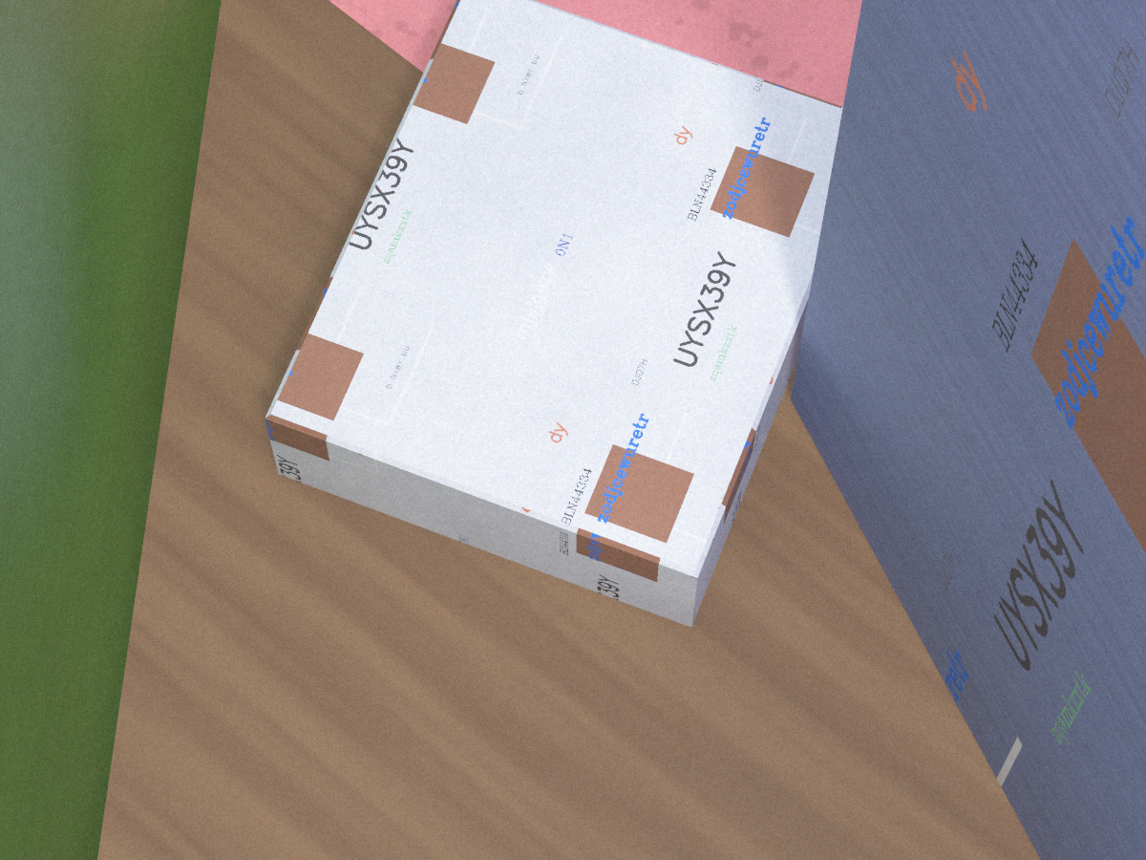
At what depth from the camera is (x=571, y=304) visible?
1.665 ft

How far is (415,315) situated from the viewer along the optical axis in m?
0.507

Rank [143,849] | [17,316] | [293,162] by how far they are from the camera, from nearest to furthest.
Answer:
[17,316] < [143,849] < [293,162]

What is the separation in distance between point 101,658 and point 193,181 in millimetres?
97

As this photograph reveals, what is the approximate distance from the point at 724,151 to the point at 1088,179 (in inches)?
6.77

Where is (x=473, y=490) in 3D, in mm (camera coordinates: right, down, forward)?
(-16, 10, 496)

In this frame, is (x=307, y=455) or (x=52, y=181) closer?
(x=52, y=181)

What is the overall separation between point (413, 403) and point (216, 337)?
5.1 centimetres

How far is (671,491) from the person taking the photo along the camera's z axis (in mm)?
495

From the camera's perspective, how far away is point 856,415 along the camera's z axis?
0.492 metres

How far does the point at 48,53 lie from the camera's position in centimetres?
41.3

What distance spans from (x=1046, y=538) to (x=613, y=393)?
10.0 centimetres

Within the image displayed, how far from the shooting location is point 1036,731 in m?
0.470

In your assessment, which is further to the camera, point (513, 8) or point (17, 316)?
point (513, 8)

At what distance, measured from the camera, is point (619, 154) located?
51.8 centimetres

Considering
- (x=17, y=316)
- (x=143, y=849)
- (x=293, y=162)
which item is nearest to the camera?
(x=17, y=316)

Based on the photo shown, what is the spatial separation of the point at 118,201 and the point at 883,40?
0.441 feet

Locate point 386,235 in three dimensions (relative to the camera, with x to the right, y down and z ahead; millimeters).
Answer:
(-31, -32, 512)

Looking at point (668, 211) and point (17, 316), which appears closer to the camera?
point (17, 316)

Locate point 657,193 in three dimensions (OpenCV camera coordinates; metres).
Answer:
(0.014, -0.040, 0.515)

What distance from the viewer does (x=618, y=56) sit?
52.4cm

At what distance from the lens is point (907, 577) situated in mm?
505
